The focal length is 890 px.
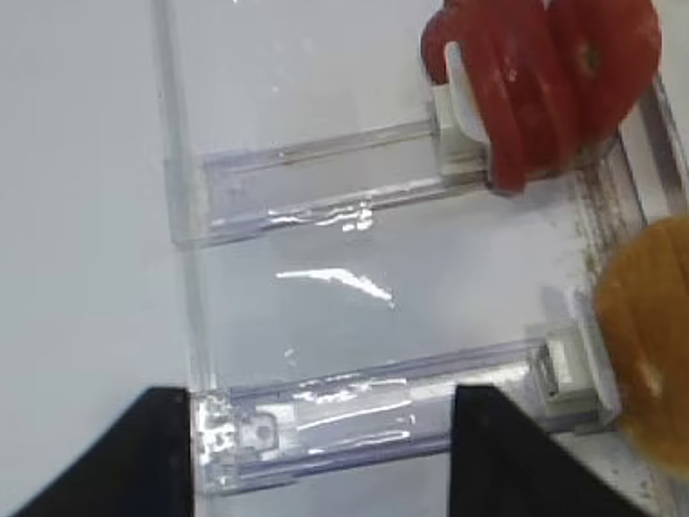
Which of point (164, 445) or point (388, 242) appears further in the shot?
point (388, 242)

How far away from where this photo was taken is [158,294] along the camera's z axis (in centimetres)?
36.9

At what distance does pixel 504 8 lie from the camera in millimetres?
326

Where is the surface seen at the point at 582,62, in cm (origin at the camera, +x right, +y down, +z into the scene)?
(8.5, -7.0, 32.1)

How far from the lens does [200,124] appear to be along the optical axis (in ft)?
1.28

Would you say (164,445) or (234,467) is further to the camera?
(234,467)

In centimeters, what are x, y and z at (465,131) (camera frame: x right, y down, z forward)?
(4.3, -4.6, 31.9)

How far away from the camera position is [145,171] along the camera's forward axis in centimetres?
38.6

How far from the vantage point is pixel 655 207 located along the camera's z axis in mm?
355

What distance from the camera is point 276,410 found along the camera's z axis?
1.147 feet

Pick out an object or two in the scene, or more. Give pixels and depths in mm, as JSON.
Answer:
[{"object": "tomato slices", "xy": [544, 66], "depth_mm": 319}]

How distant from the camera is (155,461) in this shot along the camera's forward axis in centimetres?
9.7

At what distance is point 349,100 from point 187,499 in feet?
0.94

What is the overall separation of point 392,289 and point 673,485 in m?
0.12

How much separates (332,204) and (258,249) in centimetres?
3.7

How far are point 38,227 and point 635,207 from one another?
25.0cm

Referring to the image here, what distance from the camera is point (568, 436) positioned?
0.34m

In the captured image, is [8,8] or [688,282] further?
[8,8]
